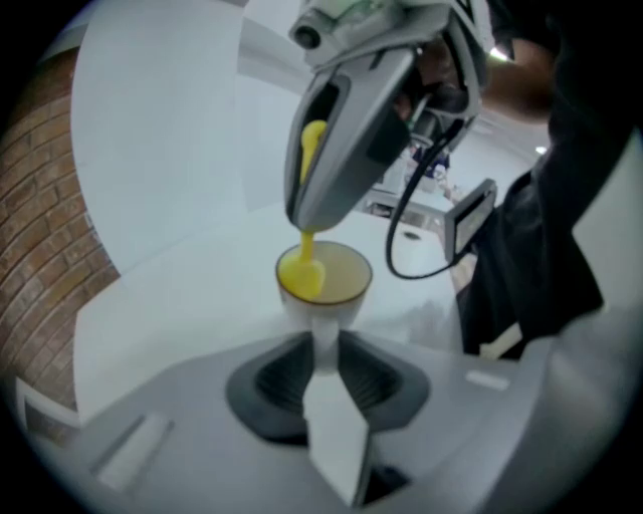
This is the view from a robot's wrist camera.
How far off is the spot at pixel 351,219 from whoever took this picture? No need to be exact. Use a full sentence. Measured from the camera, the spot at pixel 351,219 is 19 inches away.
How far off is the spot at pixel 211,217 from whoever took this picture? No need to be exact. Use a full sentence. Measured from the camera, the spot at pixel 211,217 is 15 inches away.
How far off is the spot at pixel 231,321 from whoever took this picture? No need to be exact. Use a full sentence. Measured from the camera, the spot at pixel 231,321 is 7 inches away.
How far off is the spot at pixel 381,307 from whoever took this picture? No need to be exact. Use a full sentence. Measured from the camera, the spot at pixel 381,307 is 8 inches away.
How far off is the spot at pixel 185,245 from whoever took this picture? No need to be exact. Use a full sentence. Measured from the camera, the spot at pixel 185,245 is 12 inches away.
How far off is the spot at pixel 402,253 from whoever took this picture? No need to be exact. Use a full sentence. Measured from the camera, the spot at pixel 402,253 is 13 inches away.
